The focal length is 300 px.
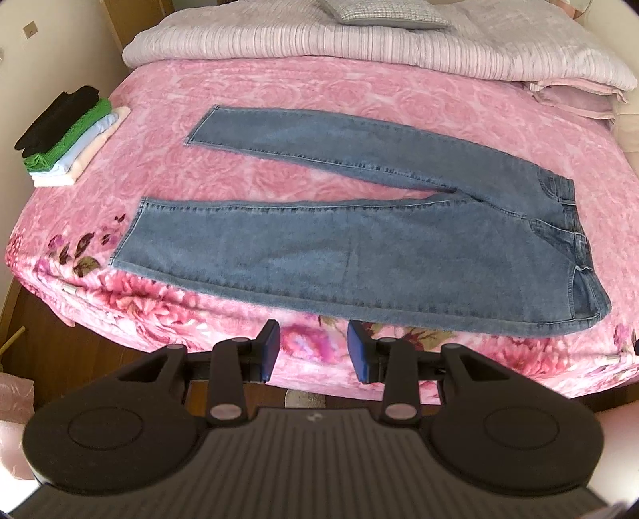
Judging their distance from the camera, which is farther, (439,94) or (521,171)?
(439,94)

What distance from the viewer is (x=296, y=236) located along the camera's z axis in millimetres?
487

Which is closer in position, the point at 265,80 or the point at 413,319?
the point at 413,319

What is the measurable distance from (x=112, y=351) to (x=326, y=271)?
1046mm

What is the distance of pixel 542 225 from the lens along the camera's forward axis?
44.2cm

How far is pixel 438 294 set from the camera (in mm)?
424

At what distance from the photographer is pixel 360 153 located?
577 mm

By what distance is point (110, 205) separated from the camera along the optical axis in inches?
21.39

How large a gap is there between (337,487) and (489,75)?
1.04 meters

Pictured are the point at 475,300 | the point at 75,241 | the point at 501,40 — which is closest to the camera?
the point at 475,300

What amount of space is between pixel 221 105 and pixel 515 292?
0.79 m

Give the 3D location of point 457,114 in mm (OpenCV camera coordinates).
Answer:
(361, -359, 648)

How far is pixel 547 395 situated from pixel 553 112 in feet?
3.52

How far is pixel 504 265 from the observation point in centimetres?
42.2

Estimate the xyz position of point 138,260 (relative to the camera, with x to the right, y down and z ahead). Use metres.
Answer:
(-0.316, 0.011, 0.468)

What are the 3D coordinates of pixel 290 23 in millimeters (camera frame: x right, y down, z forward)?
(-82, -753, 759)

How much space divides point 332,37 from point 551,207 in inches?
29.73

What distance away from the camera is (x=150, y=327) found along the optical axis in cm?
44.6

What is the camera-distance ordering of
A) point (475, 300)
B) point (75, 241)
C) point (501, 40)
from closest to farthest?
point (475, 300) < point (75, 241) < point (501, 40)

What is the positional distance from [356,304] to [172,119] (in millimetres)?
684

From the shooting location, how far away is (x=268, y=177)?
56.3cm

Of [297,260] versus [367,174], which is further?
[367,174]

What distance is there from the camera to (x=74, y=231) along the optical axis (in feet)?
1.67
